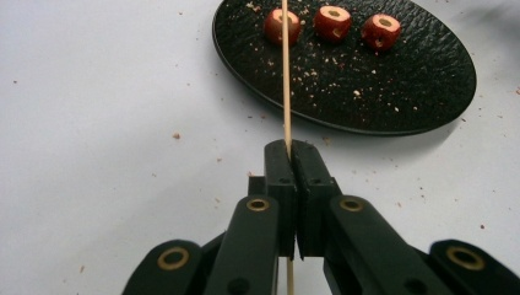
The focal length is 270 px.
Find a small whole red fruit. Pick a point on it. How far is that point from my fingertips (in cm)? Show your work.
Where the fingertips would meet: at (282, 165), depth ≈ 11.4 cm
Small whole red fruit: at (332, 20), depth ≈ 21.5 cm
Forward = object depth - fingertip depth = 21.5 - 11.4 = 10.1 cm
Right of the fingertips ≈ 4.9 cm
Down from the fingertips ≈ -11.0 cm
Distance = √(forward² + right² + down²) = √(10.1² + 4.9² + (-11.0)²) = 15.7 cm
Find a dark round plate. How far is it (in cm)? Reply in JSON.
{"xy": [396, 92], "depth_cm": 19.7}
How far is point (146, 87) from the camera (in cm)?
19.1
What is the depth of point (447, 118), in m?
0.170
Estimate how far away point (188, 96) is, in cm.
18.9
